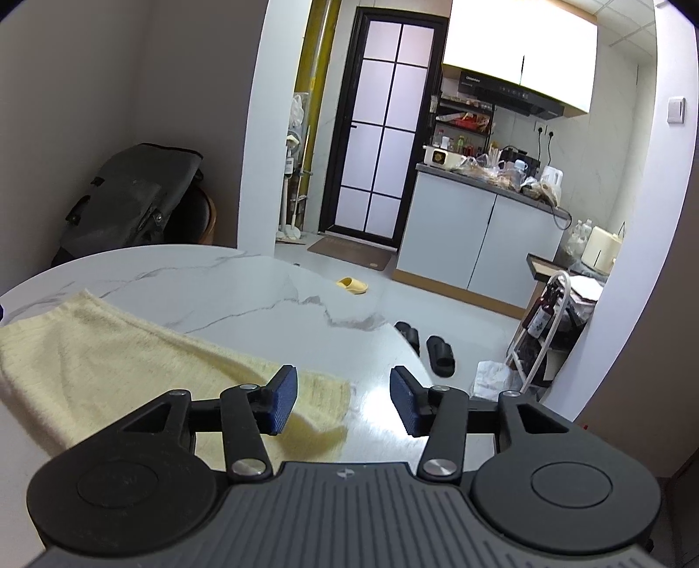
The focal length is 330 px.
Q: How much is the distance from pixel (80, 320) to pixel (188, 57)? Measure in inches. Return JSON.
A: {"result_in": 33.1}
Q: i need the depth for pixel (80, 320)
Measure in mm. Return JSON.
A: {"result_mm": 265}
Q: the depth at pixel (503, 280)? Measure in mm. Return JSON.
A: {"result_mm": 1889}
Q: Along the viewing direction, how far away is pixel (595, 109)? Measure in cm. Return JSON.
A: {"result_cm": 154.5}
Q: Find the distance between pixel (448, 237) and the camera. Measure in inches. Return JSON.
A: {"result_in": 74.4}
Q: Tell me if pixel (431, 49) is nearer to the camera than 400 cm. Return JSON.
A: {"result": true}
